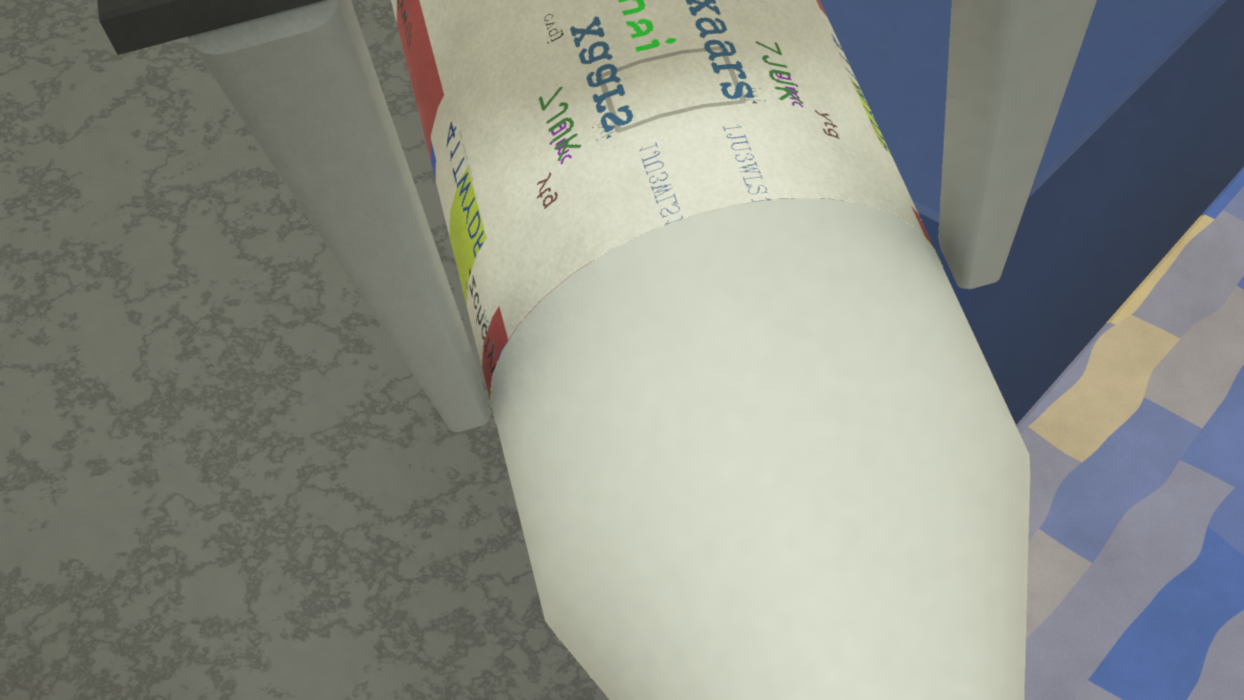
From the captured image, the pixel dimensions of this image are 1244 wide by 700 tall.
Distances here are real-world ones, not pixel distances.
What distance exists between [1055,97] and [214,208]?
1916 mm

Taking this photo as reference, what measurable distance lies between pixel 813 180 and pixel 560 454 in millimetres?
55

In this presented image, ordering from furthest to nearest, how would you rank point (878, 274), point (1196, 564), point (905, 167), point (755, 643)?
point (905, 167) → point (1196, 564) → point (878, 274) → point (755, 643)

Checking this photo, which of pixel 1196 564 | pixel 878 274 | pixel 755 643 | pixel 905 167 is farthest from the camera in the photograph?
pixel 905 167

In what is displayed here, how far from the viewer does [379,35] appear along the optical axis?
2.286 m

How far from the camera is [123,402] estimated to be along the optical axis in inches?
71.43

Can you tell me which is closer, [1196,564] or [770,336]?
[770,336]

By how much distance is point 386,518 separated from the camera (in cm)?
171.1

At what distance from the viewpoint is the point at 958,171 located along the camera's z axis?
0.773ft

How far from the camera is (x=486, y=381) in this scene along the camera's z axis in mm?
256

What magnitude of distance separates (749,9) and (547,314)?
0.062 meters

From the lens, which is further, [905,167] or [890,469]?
[905,167]

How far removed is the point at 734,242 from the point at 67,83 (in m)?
2.150

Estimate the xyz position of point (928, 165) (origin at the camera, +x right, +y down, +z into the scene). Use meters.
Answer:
(0.211, -0.127, 1.108)

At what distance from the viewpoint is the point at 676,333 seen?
0.722 feet

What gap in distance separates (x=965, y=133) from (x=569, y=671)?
4.620 ft

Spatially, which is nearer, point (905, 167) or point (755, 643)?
point (755, 643)

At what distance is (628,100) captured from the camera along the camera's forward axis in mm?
243

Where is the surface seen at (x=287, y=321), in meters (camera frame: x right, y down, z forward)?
(-0.396, -0.034, 1.905)

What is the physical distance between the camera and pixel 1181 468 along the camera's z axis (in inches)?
26.18

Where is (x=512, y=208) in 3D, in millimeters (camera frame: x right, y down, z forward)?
(-17, -22, 247)

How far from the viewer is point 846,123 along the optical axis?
250mm

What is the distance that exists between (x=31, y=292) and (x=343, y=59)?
6.177 feet
